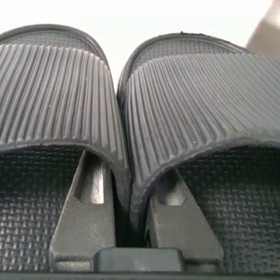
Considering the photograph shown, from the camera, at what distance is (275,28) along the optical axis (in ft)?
1.23

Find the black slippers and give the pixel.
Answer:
[35, 85]

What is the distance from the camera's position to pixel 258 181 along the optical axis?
124 mm

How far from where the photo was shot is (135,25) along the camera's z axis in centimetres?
40.9

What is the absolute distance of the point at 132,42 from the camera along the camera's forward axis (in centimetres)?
43.7
